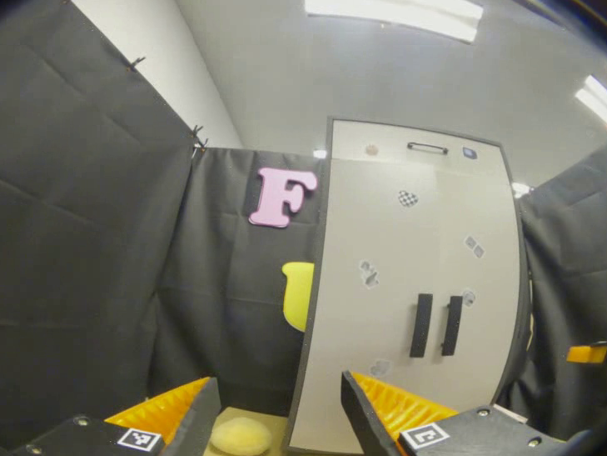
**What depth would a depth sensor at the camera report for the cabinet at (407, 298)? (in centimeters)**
56.5 cm

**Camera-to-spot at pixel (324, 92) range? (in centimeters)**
247.0 cm

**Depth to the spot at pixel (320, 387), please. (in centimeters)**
53.2 cm

